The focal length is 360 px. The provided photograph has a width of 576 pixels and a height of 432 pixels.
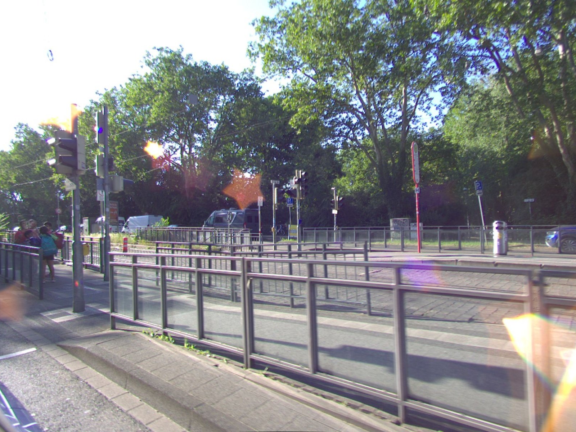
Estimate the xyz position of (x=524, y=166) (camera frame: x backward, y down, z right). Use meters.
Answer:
(-24.72, -3.33, 16.20)

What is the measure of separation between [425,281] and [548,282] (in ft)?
8.85

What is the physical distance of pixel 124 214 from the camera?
50473 millimetres

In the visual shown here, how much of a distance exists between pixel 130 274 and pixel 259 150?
38.9 m

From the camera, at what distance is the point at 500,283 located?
8.42 m

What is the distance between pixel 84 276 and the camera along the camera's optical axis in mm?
10593

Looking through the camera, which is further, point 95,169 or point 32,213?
point 32,213

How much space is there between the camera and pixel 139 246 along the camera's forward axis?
22.7 metres

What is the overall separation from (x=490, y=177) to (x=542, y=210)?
22054 millimetres

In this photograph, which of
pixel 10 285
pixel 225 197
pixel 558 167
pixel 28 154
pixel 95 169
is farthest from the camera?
pixel 28 154

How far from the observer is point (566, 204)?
21.2 m

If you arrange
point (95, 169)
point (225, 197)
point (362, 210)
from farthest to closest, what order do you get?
point (95, 169) → point (225, 197) → point (362, 210)

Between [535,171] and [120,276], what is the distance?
79.0ft

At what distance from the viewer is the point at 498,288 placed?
7939 millimetres

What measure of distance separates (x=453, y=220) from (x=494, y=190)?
22645 millimetres

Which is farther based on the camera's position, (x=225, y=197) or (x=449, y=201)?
(x=225, y=197)

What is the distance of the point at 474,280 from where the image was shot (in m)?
8.79

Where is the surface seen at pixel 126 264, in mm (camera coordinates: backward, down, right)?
(-14338, 1903, -6463)

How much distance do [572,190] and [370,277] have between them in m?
17.7

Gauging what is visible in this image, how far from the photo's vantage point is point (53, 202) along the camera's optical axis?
2691 inches

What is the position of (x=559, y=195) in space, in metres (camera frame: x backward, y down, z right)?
(-21.66, -1.18, 16.25)

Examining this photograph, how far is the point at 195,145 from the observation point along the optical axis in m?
50.3

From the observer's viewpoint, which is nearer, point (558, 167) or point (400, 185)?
point (558, 167)
